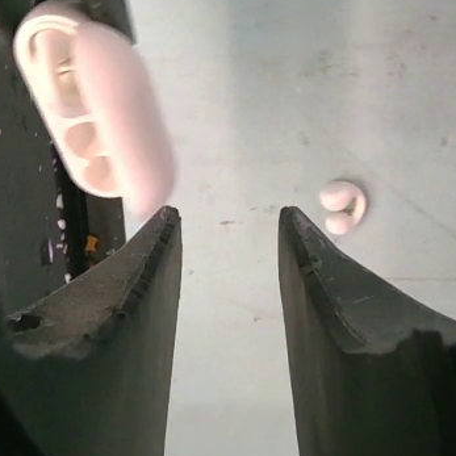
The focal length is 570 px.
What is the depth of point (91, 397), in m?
0.060
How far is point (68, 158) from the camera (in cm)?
16.8
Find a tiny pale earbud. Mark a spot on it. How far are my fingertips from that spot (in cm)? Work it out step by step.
Where the fingertips would meet: pixel (227, 217), depth: about 14.9 cm
Tiny pale earbud: pixel (339, 195), depth: about 28.7 cm
Ahead = object depth - fingertip depth = 28.7 - 14.9 = 13.8 cm
Right of the fingertips: about 5.6 cm
Down from the fingertips: about 0.5 cm
Distance = sqrt(ahead^2 + right^2 + down^2) = sqrt(13.8^2 + 5.6^2 + 0.5^2) = 14.9 cm
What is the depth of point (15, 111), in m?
0.299
